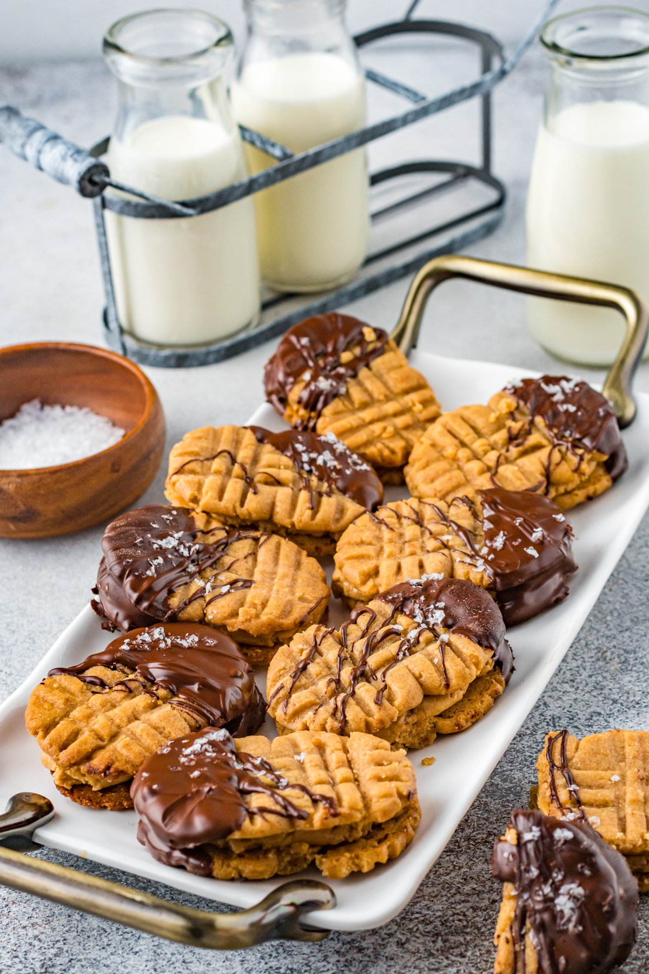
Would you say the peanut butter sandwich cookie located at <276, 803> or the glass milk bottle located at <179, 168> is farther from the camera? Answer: The glass milk bottle.
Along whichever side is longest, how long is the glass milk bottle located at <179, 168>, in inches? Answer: Roughly 5.1 inches.
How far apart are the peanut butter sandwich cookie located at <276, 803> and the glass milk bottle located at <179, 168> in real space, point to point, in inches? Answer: Roughly 11.9 inches.
